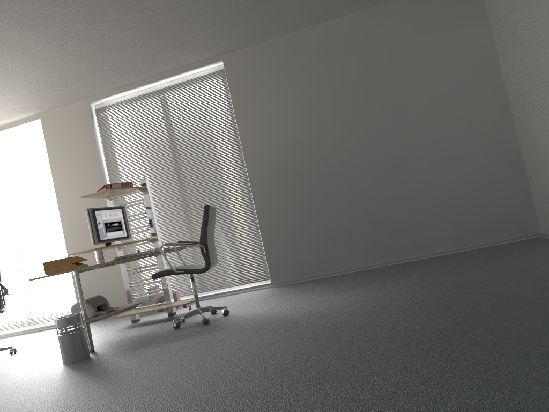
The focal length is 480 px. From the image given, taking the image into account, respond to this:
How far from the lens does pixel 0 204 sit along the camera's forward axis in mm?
7004

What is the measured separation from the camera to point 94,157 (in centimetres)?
650

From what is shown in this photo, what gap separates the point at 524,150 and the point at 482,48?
1.23 meters

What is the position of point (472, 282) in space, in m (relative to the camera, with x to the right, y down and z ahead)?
(1.47, 0.57, 3.52)

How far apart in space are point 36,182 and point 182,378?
5394mm

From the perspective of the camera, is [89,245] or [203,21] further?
[89,245]

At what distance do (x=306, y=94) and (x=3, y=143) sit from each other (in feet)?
15.2

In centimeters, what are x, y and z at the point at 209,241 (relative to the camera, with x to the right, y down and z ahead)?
(-61, 33, 447)

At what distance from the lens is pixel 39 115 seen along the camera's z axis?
22.0ft

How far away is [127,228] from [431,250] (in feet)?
11.2

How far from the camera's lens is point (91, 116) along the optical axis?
6523 millimetres

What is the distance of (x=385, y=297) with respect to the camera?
368 cm

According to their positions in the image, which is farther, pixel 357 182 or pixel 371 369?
pixel 357 182

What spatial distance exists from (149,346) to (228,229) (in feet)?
8.20

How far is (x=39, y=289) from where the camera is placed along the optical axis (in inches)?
274

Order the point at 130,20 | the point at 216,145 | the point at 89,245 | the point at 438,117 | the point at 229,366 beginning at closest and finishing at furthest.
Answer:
1. the point at 229,366
2. the point at 130,20
3. the point at 438,117
4. the point at 216,145
5. the point at 89,245

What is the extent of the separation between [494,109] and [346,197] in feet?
6.22

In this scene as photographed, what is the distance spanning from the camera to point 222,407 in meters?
2.05

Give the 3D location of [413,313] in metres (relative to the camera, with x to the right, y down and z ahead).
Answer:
(0.87, 0.67, 2.97)

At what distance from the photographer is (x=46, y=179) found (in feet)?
22.2

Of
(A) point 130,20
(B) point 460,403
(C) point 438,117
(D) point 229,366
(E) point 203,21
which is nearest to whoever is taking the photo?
(B) point 460,403

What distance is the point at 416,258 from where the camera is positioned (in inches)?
214

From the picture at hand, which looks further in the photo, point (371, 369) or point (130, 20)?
point (130, 20)
